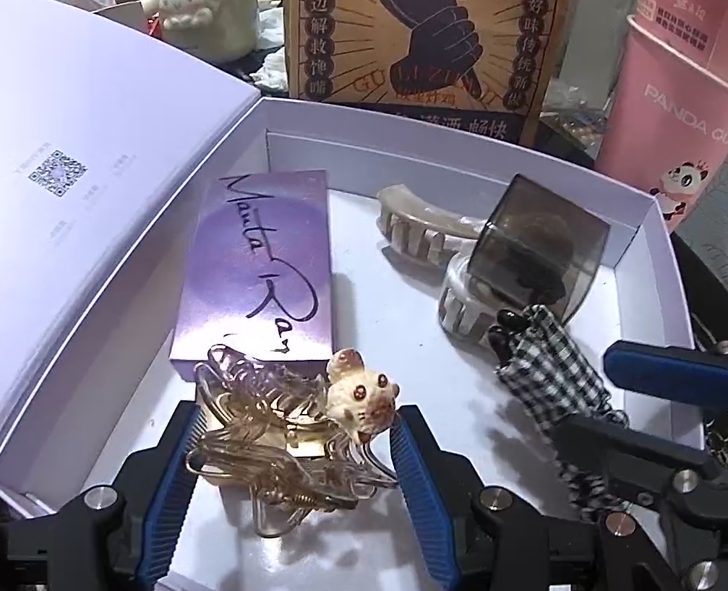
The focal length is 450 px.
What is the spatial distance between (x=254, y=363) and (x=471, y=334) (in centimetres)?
11.1

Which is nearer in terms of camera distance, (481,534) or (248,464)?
(481,534)

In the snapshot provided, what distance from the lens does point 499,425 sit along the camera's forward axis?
17.4 centimetres

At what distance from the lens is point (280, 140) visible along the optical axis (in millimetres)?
234

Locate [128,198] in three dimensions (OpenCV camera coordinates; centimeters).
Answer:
(-9.0, -3.8, 15.1)

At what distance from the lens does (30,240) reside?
124 mm

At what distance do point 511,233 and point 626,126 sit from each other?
122 millimetres

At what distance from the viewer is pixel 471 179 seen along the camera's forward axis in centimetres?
22.3

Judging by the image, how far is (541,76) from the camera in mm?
219

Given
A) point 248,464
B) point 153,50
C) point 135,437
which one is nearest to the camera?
point 248,464

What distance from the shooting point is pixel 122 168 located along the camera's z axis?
0.155 m

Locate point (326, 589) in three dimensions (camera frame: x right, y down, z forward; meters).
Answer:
(-0.009, 0.103, 0.131)

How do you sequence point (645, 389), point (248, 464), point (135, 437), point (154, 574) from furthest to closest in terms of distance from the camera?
1. point (135, 437)
2. point (645, 389)
3. point (248, 464)
4. point (154, 574)

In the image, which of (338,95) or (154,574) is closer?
(154,574)

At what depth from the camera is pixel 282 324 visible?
131mm

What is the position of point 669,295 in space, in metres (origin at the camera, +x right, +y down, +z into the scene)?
(0.139, 0.000, 0.166)

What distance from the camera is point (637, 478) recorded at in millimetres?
96

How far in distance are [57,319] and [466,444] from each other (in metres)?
0.159

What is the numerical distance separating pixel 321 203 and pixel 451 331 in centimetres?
7.9

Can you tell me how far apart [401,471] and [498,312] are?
7.4 centimetres

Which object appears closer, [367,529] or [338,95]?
[367,529]

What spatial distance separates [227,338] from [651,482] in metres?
0.128

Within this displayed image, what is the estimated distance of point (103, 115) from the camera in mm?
160
